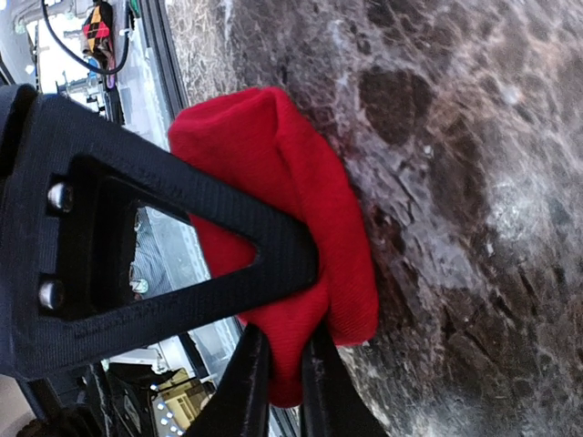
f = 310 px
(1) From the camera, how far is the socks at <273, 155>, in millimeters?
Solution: It's roughly 72 millimeters from the lens.
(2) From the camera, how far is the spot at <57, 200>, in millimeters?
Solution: It's roughly 56 millimeters from the lens.
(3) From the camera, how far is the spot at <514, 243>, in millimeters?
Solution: It's roughly 41 millimeters from the lens.
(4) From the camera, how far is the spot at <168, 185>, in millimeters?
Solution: It's roughly 67 millimeters from the lens.
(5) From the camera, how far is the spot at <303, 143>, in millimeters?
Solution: It's roughly 70 millimeters from the lens.
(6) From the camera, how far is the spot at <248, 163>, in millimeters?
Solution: It's roughly 72 millimeters from the lens.
